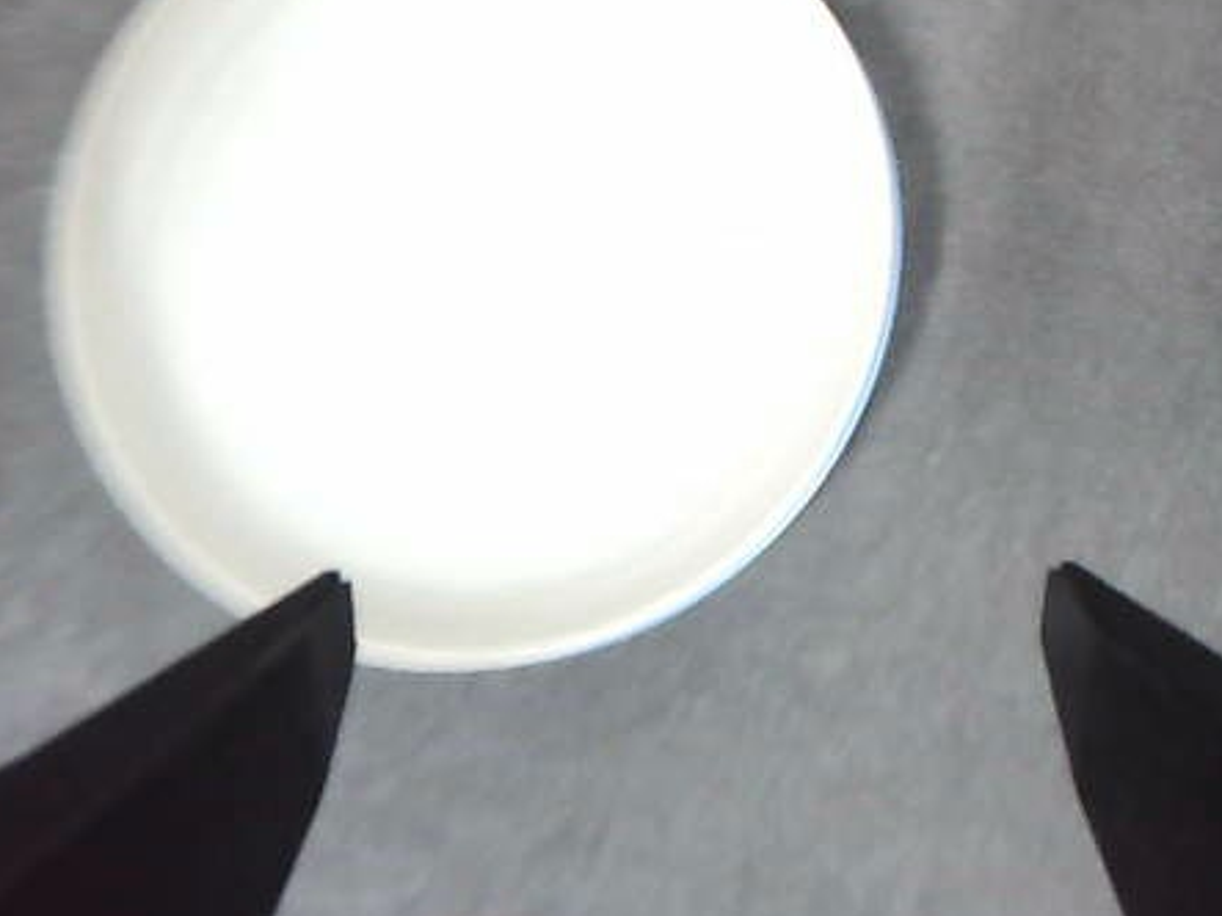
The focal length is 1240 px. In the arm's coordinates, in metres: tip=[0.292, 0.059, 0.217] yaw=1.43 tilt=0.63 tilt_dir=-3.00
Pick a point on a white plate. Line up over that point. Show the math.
White plate: pixel (475, 216)
Going straight down, the gripper lands at: (846, 604)
Error right in the picture ~ -0.096 m
Error up in the picture ~ 0.100 m
Picture right, in the arm's axes = (cos(yaw), sin(yaw)) = (cos(1.43), sin(1.43)) = (0.140, 0.990)
Picture up, in the arm's axes = (-sin(yaw), cos(yaw)) = (-0.990, 0.140)
Move = error right * picture right + error up * picture up = -0.096 * (0.140, 0.990) + 0.100 * (-0.990, 0.140) = (-0.112, -0.081) m
Goal = tip + move = (0.292, 0.059) + (-0.112, -0.081) = (0.180, -0.022) m
Length of the move = sqrt((-0.112)**2 + (-0.081)**2) = 0.138 m
Lined up already (within 0.02 m)? 0.138 >= 0.02, so no
